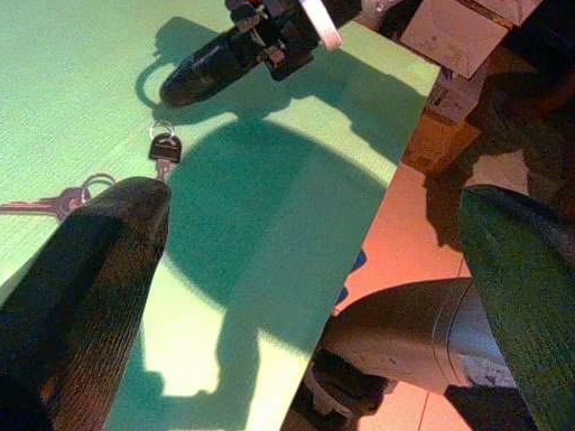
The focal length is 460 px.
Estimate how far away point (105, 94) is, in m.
0.303
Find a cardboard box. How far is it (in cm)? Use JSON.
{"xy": [439, 139], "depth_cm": 100.9}
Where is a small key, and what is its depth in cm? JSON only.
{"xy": [165, 150], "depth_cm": 29.3}
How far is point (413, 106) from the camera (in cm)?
39.3
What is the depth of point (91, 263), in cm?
6.6
